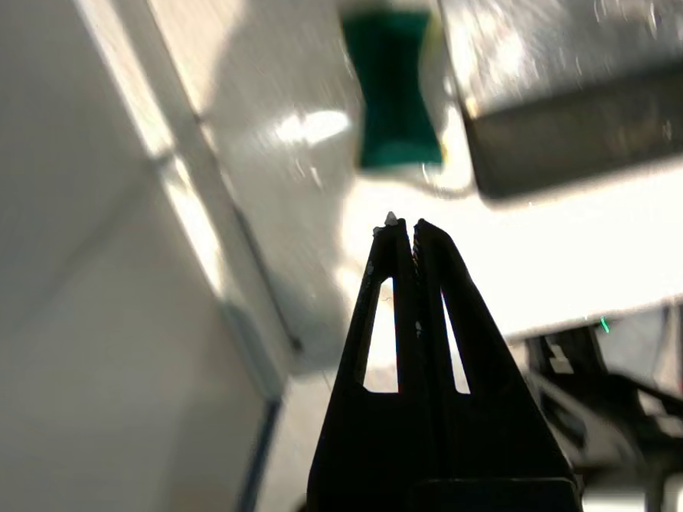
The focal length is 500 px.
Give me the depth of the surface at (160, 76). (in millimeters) approx. 286 mm
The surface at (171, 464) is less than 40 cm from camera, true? yep
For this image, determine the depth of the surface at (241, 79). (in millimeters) approx. 310 mm
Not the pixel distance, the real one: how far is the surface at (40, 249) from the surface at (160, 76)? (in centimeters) approx. 13.4 cm
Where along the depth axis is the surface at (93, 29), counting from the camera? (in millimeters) approx. 255 mm
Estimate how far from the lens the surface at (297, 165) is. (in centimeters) approx. 33.2 cm
